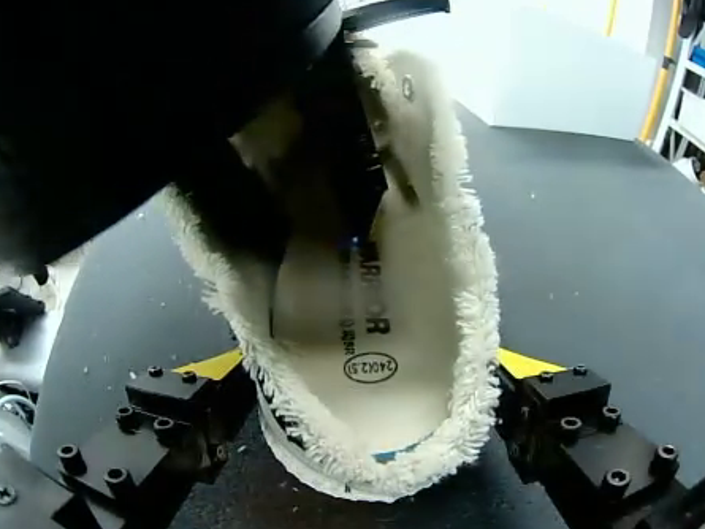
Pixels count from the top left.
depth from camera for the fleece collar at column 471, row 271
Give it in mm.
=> 90 mm
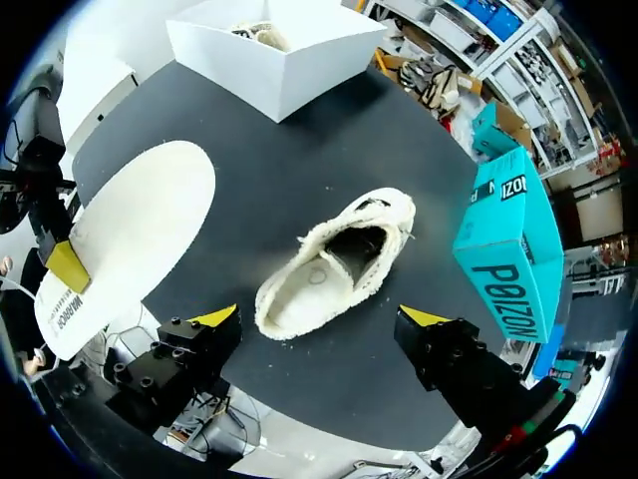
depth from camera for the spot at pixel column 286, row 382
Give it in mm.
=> 249 mm
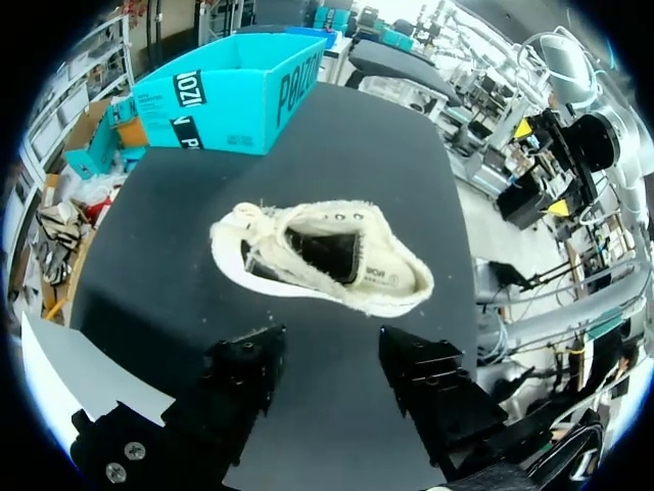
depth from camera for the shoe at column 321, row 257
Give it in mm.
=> 208 mm
